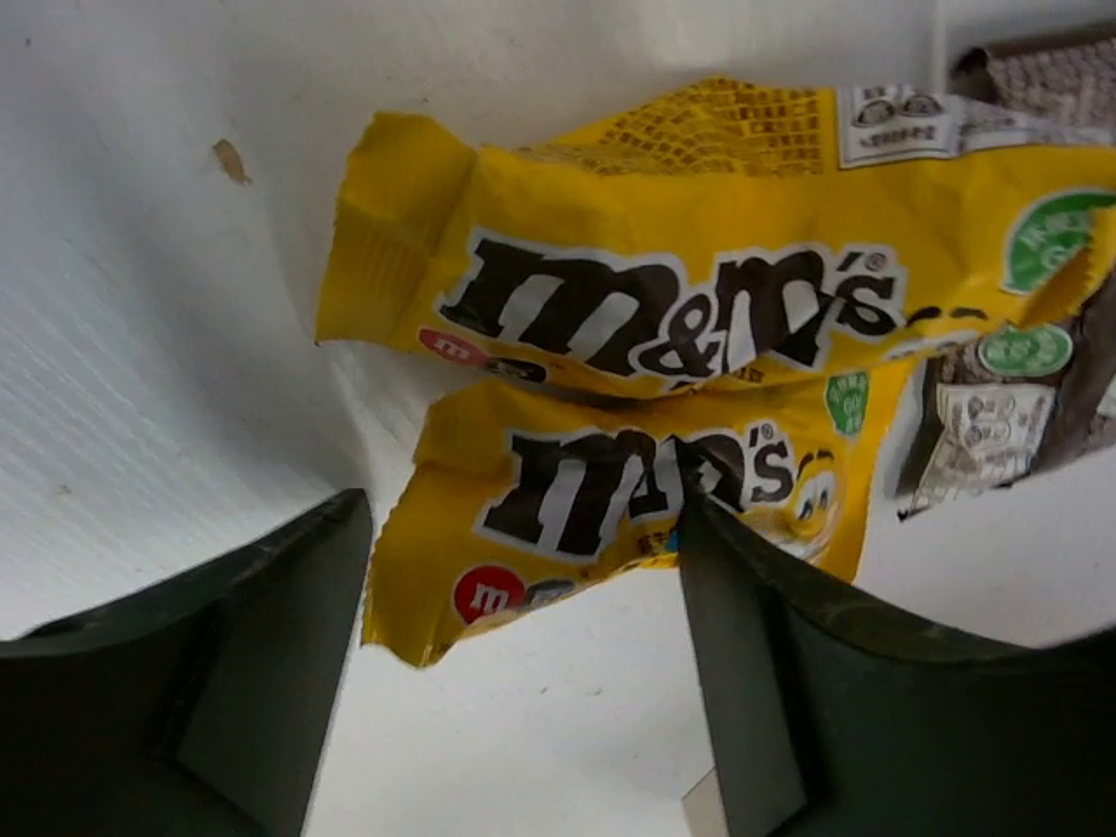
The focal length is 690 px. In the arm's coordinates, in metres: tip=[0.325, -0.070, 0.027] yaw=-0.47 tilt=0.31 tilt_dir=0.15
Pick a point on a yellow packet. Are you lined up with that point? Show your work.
Yellow packet: pixel (536, 497)
Going straight down, the gripper lands at: (510, 471)
Offset right in the image: about -0.003 m
Offset up in the image: about 0.030 m, after correcting for the viewing angle (in raw pixels, the point is below the landing spot)
Image right, in the arm's axes = (cos(yaw), sin(yaw)) = (cos(-0.47), sin(-0.47)) = (0.892, -0.453)
Image up, in the arm's axes = (-sin(yaw), cos(yaw)) = (0.453, 0.892)
Move = offset right * image right + offset up * image up = -0.003 * (0.892, -0.453) + 0.030 * (0.453, 0.892) = (0.011, 0.028) m
Goal = tip + move = (0.325, -0.070) + (0.011, 0.028) = (0.336, -0.042) m
Distance to move = sqrt(0.011^2 + 0.028^2) = 0.030 m
Lined up (within 0.02 m)? 0.030 >= 0.02, so no
